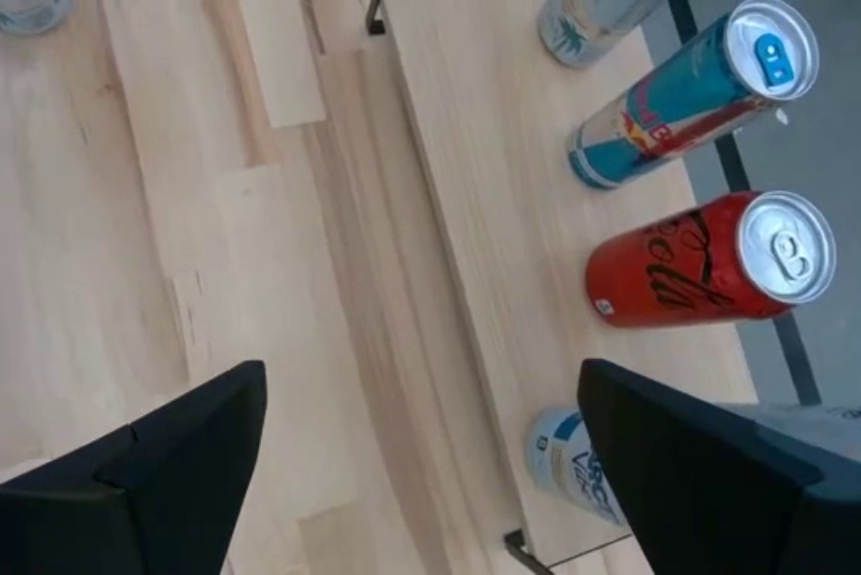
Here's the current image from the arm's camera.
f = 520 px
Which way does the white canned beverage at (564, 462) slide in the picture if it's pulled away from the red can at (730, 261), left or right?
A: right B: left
B: left
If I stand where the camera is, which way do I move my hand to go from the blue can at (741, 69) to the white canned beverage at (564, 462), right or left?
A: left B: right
A: left
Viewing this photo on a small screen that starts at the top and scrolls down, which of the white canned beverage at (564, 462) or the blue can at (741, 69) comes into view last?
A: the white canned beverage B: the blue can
A: the white canned beverage
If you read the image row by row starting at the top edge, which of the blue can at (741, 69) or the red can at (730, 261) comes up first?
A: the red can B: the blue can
B: the blue can
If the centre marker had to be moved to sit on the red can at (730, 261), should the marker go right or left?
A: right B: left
A: right
